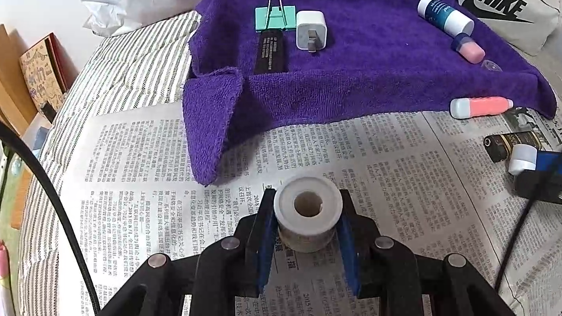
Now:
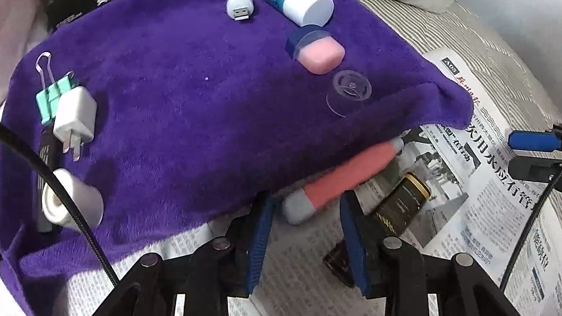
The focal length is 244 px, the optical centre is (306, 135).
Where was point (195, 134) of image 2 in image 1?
[409, 67]
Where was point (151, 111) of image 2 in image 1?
[373, 49]
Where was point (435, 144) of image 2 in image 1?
[535, 120]
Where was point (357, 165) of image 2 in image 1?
[502, 104]
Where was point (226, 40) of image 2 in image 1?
[411, 30]
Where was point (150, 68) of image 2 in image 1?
[362, 28]
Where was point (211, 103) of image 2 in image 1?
[414, 57]
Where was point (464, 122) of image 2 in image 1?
[551, 113]
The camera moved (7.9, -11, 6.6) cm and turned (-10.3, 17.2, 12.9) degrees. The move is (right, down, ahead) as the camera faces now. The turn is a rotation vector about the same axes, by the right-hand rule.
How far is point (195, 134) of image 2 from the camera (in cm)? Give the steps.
In image 1: (409, 67)
Lens distortion: too large to triangulate
Depth ≈ 13.6 cm
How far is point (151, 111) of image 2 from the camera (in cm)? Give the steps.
In image 1: (373, 49)
Lens distortion: too large to triangulate
Depth ≈ 13.8 cm
